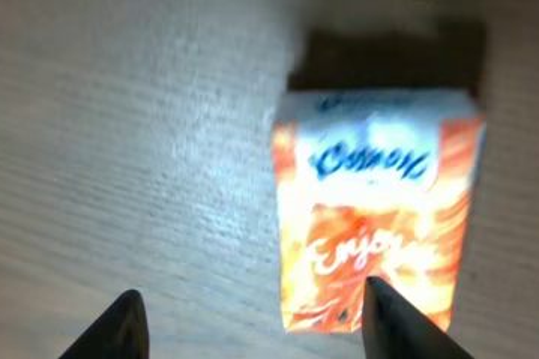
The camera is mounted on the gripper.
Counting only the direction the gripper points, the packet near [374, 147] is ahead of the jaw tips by 4.3cm.
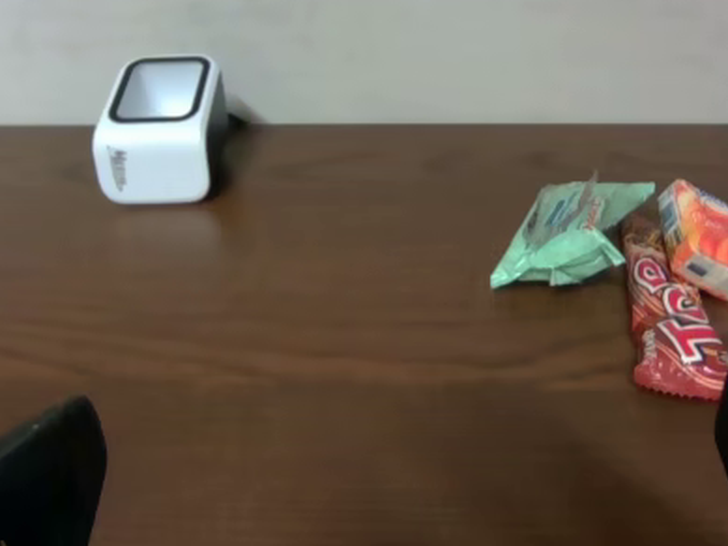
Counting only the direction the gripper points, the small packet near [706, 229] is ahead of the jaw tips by 26.2cm.
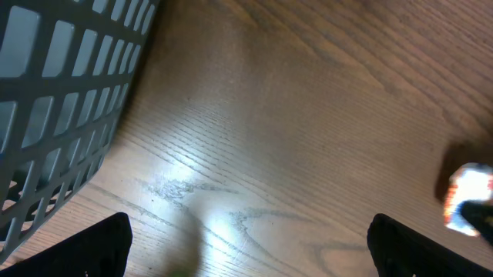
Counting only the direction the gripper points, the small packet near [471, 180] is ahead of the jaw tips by 16.4cm.
